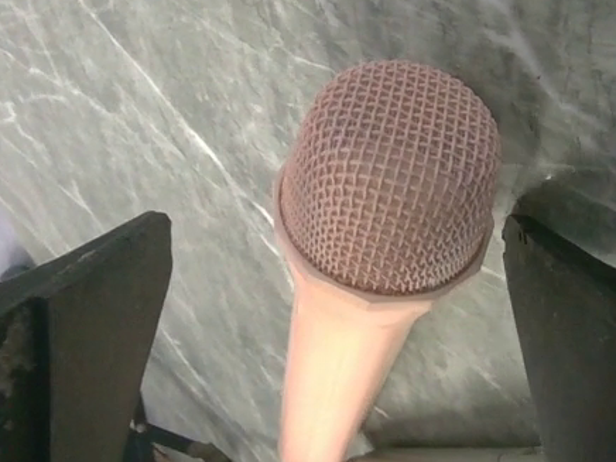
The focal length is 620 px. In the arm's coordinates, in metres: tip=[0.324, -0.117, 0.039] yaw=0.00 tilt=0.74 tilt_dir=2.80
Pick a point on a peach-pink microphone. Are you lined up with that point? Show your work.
Peach-pink microphone: pixel (386, 182)
Where the gripper would land if it went straight down: (407, 166)
Error right in the image ~ 0.024 m (measured parallel to the ground, though from here the point appears left of the landing spot)
Error up in the image ~ 0.033 m (measured parallel to the ground, though from here the point appears below the landing spot)
Image right, in the arm's axes = (cos(yaw), sin(yaw)) = (cos(0.00), sin(0.00)) = (1.000, 0.000)
Image up, in the arm's axes = (-sin(yaw), cos(yaw)) = (0.000, 1.000)
Move = error right * image right + error up * image up = 0.024 * (1.000, 0.000) + 0.033 * (0.000, 1.000) = (0.024, 0.033) m
New position = tip + move = (0.324, -0.117) + (0.024, 0.033) = (0.348, -0.084) m
Distance to move = sqrt(0.024**2 + 0.033**2) = 0.041 m
Lined up (within 0.02 m)? 0.041 >= 0.02, so no
